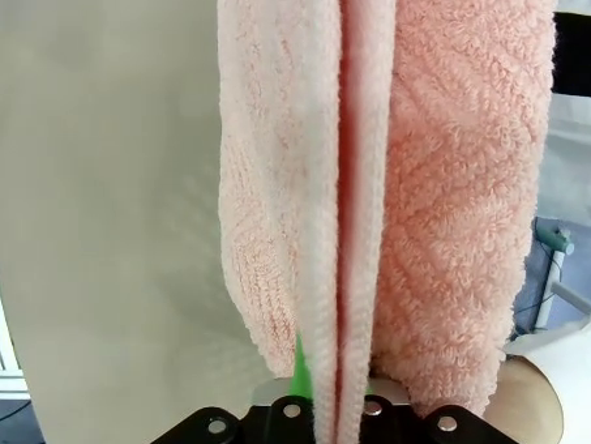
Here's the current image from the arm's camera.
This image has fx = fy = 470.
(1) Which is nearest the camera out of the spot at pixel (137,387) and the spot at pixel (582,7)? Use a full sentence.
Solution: Between the spot at pixel (137,387) and the spot at pixel (582,7), the one closer to the camera is the spot at pixel (582,7).
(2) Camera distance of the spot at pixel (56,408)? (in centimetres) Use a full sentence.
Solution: Along the camera's viewing axis, the spot at pixel (56,408) is 53.0 cm out.
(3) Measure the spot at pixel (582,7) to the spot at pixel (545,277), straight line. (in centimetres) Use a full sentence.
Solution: The segment joining the spot at pixel (582,7) and the spot at pixel (545,277) has a length of 167.4 cm.
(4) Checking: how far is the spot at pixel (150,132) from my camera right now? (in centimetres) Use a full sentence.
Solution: Judging by eye, the spot at pixel (150,132) is 46.4 cm from the camera.
